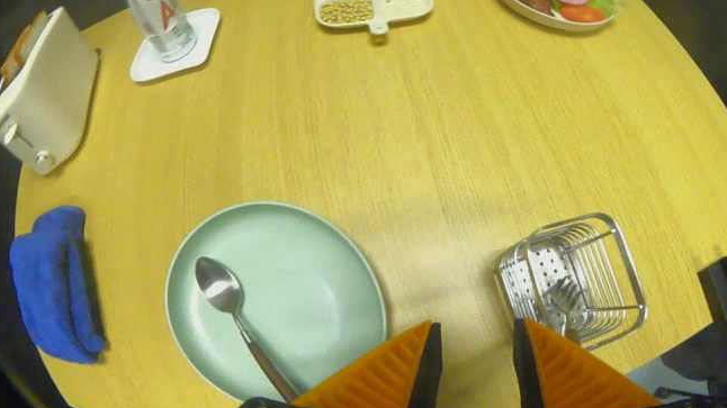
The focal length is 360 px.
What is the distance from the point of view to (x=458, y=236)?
0.324 m

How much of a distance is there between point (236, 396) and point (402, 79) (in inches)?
16.15

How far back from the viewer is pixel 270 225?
31.9cm

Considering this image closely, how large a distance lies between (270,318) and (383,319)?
0.103 m

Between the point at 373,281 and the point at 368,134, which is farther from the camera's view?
the point at 368,134

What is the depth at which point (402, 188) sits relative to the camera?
1.136 feet

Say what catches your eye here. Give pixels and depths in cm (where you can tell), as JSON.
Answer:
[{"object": "blue cloth", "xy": [53, 282]}, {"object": "white coaster", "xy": [203, 37], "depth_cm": 43.3}, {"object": "wire cutlery holder", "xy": [576, 277]}, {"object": "metal spoon", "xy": [233, 310], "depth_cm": 29.4}, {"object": "toaster", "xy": [42, 91]}, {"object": "pale green plate", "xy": [317, 293], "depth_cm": 30.4}]

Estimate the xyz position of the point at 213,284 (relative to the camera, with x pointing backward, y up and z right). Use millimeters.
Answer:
(-299, -82, -141)

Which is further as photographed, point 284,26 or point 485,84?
point 284,26

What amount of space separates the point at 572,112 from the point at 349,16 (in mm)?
324

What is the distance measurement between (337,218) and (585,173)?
0.870 feet

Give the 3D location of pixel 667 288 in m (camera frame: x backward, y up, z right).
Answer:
(-0.273, -0.115, 0.307)

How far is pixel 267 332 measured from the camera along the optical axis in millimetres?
294

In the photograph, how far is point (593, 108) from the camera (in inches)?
14.30

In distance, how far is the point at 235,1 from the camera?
0.482 meters

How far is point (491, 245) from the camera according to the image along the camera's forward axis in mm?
318

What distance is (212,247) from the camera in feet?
1.029
